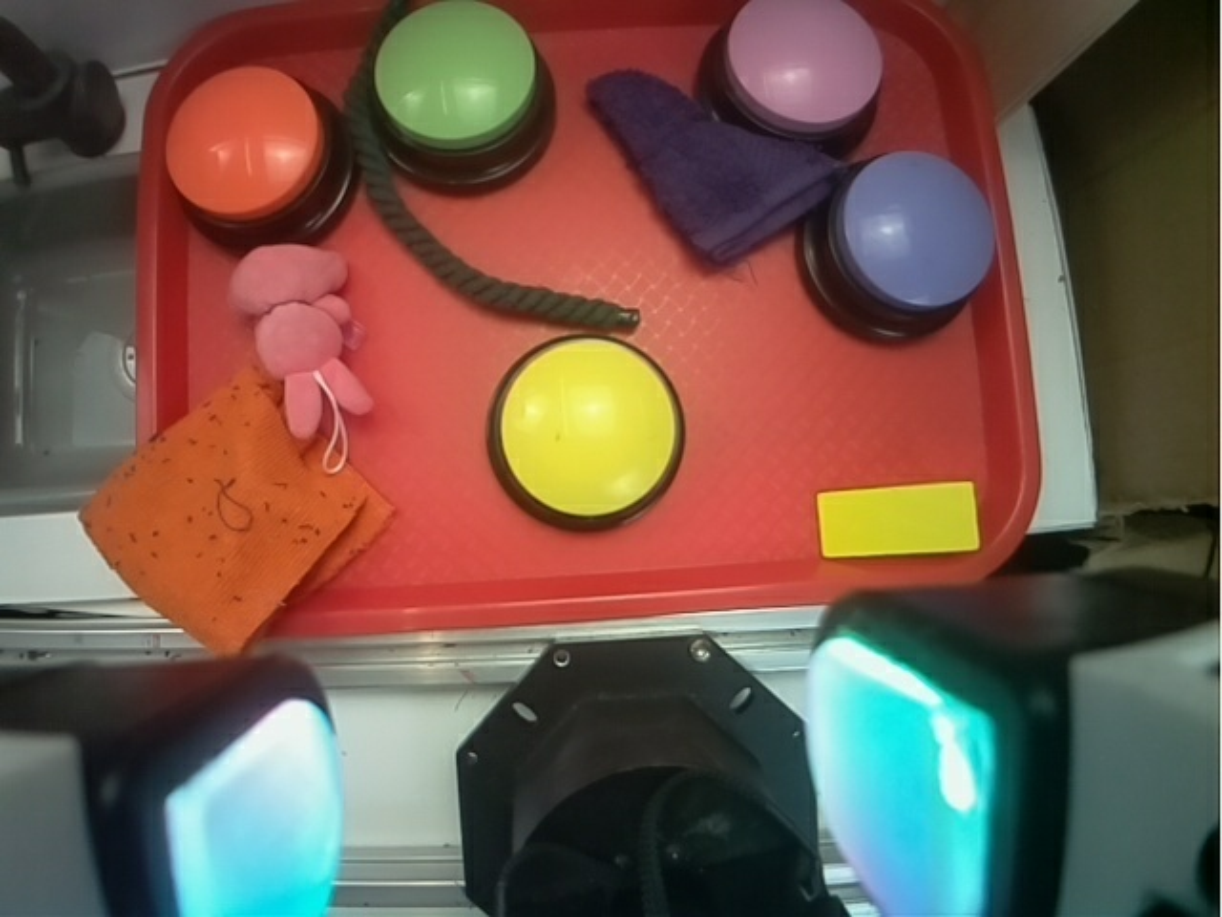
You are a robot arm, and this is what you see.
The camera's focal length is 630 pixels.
The longest side of the yellow card is approximately 7.2 centimeters.
The real-world width of the yellow card is close to 3.1 centimeters.
The z-distance from the camera to the red tray is 29.0 centimeters.
The vector from the blue-purple button at (911, 230) to the orange button at (243, 146) has a length of 29.1 centimeters.
Straight-line distance, the dark blue cloth at (716, 172) to the yellow button at (587, 426): 13.2 centimeters.
